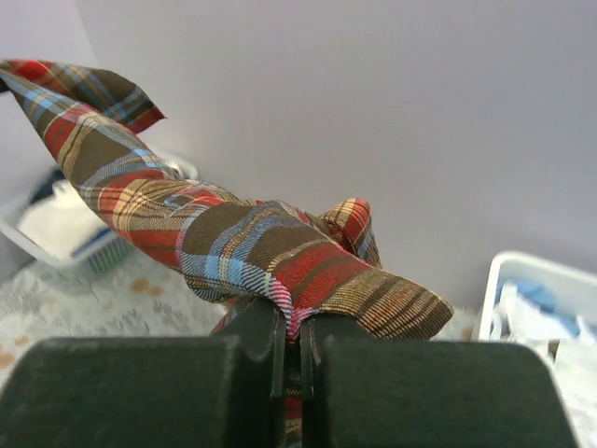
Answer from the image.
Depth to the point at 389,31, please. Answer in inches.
It's 18.6in away.

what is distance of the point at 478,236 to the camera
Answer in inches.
I'd estimate 23.6in.

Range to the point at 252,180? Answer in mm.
Around 791mm.

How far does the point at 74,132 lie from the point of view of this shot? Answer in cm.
It's about 26.4cm away.

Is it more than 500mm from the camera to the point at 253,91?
Yes.

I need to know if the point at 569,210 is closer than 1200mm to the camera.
Yes.

